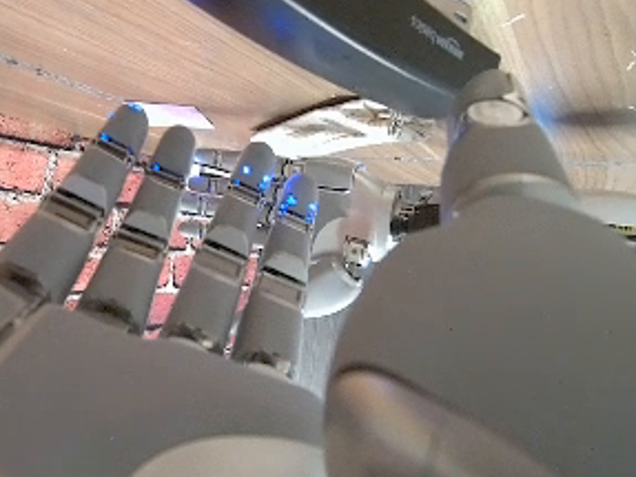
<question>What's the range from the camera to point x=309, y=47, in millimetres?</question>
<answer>144</answer>
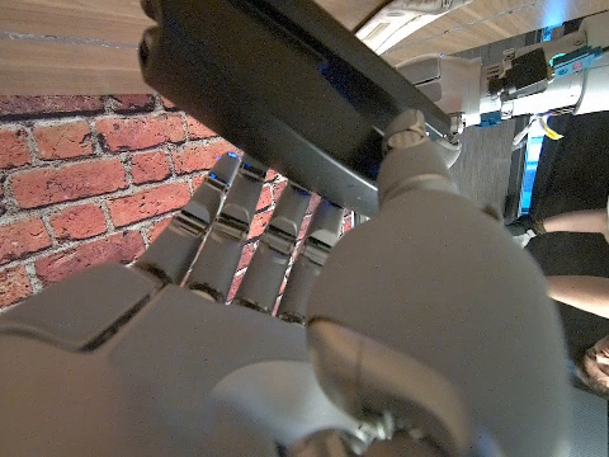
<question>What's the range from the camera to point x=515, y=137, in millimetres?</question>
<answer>1663</answer>
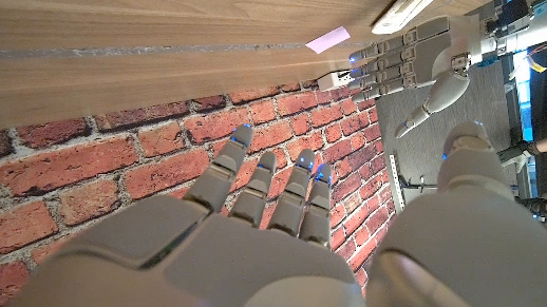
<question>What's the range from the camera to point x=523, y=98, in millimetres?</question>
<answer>1367</answer>
